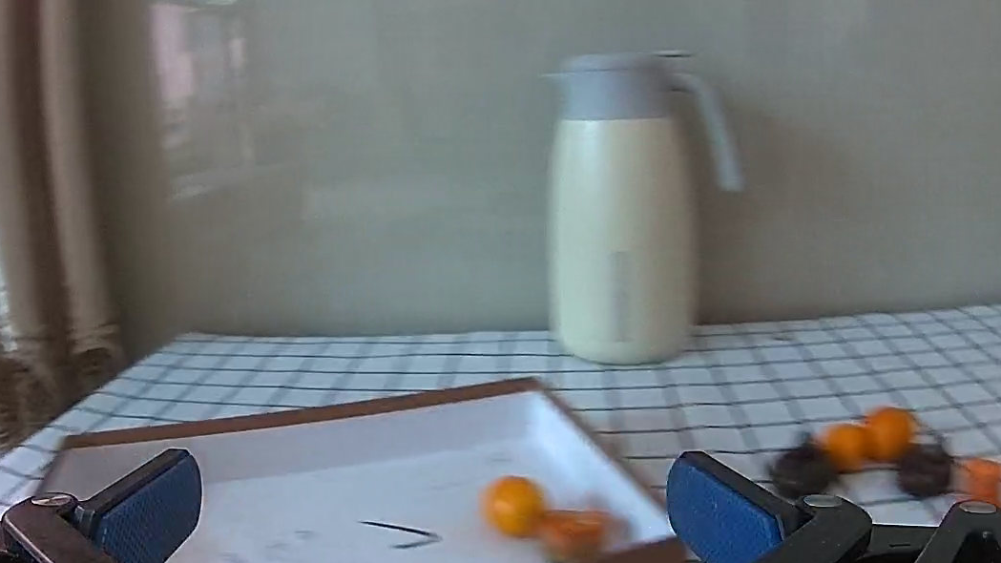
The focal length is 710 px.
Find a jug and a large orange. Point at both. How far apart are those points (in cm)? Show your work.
Jug: at (619, 183), depth ≈ 58.7 cm
Large orange: at (513, 502), depth ≈ 37.0 cm
Gap in the image plane ≈ 23.2 cm
Depth gap = 58.7 - 37.0 = 21.7 cm
Distance = √(gap in the image plane² + depth gap²) = √(23.2² + 21.7²) = 31.8 cm
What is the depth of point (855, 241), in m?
0.670
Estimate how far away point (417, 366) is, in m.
0.664
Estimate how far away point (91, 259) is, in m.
0.758
